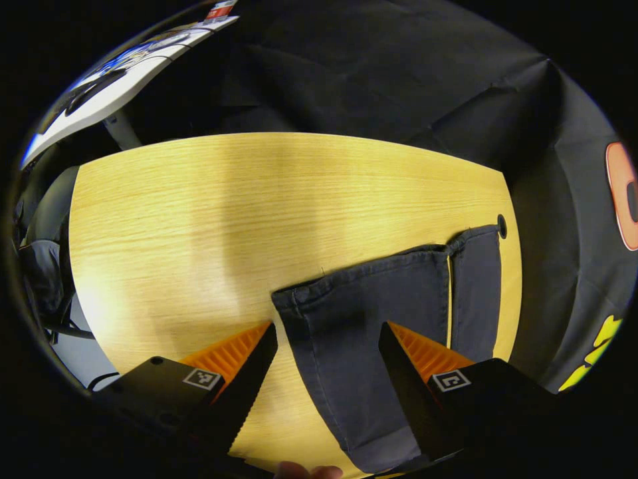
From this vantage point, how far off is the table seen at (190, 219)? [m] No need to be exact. 0.13 meters
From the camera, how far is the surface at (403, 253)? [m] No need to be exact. 0.20 meters
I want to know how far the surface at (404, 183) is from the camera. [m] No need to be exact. 0.21 meters
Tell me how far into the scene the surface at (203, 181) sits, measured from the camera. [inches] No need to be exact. 6 inches
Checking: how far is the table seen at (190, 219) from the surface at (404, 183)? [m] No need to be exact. 0.21 meters
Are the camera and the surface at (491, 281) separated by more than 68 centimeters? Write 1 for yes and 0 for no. 0
